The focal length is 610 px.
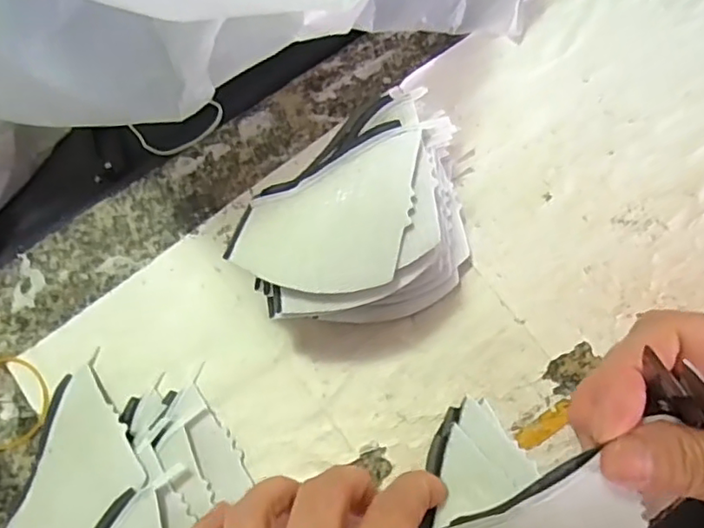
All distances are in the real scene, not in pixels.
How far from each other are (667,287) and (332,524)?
0.665ft

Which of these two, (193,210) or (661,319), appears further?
(193,210)

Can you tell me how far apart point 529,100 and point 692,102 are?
3.59 inches

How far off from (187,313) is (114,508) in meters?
0.096

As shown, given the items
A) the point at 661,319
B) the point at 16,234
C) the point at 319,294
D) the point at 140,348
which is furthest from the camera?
the point at 16,234

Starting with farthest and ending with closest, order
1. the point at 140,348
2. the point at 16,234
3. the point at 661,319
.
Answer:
the point at 16,234
the point at 140,348
the point at 661,319

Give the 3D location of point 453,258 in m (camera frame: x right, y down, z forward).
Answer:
(0.051, -0.003, 0.303)

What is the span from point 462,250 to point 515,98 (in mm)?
103

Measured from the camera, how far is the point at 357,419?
29.4 cm

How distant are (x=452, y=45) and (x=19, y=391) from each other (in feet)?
0.991

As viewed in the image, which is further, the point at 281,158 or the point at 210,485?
the point at 281,158

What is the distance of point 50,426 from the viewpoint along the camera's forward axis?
11.69 inches

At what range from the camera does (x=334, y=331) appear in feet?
1.008

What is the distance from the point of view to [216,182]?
1.117ft

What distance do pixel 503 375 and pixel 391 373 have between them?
2.17 inches

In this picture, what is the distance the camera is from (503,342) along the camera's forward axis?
0.983ft

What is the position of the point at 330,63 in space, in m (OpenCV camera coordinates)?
(-0.013, -0.119, 0.362)

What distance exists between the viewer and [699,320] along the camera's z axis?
198mm

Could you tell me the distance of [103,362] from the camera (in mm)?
312

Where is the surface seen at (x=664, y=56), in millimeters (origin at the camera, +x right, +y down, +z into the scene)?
(182, -121, 346)

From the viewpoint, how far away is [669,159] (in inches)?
12.77

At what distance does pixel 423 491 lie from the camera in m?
0.252

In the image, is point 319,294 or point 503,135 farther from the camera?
point 503,135
